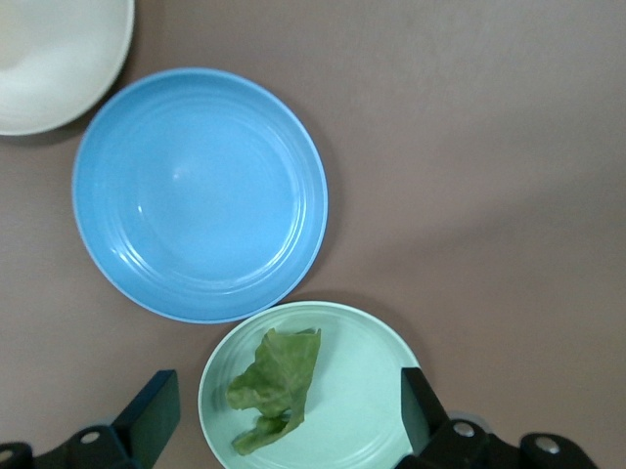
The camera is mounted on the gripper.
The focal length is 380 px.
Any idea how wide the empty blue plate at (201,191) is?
19.7 centimeters
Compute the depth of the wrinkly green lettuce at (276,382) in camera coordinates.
31.7 centimeters
